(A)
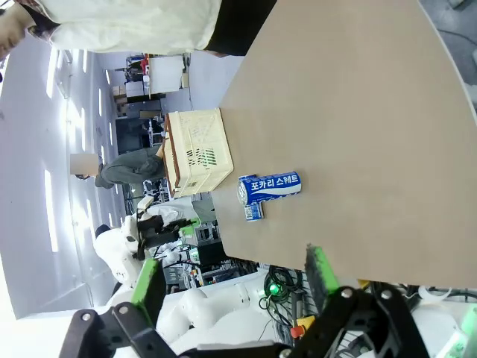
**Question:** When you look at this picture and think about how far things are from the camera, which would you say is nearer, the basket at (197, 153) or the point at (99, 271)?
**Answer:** basket at (197, 153)

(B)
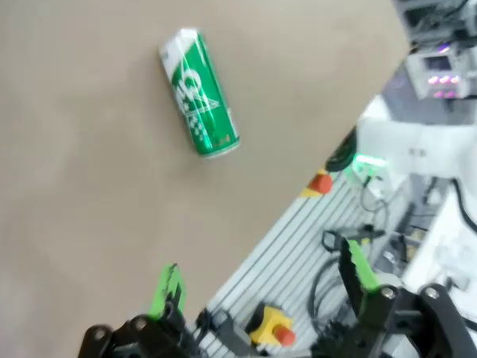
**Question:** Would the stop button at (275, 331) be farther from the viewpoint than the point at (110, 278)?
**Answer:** Yes

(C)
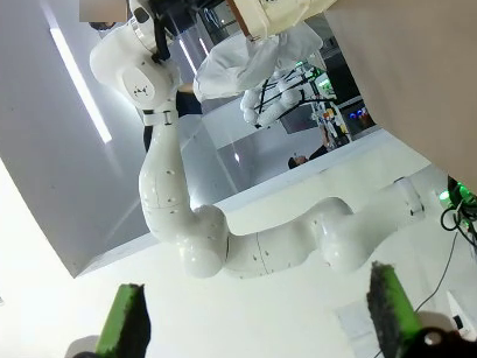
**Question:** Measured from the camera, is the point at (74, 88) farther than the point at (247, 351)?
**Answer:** Yes

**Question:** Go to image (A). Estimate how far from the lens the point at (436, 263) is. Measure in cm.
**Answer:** 27.4

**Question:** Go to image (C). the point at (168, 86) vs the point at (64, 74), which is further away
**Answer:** point at (64, 74)

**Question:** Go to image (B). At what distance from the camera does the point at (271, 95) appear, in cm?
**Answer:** 38.3

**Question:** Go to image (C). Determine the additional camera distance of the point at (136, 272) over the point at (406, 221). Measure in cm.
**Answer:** 119.5

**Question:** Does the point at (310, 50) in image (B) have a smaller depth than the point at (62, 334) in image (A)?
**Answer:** Yes

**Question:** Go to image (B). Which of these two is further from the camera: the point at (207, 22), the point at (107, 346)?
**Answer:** point at (207, 22)

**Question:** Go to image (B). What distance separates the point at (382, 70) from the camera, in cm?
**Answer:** 50.1

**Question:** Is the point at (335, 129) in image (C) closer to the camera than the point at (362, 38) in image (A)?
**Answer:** No

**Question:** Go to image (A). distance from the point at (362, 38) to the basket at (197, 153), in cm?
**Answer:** 68.6

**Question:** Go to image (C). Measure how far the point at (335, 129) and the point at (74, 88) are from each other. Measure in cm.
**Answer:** 207.5

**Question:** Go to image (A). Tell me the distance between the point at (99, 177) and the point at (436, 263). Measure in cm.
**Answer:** 228.3

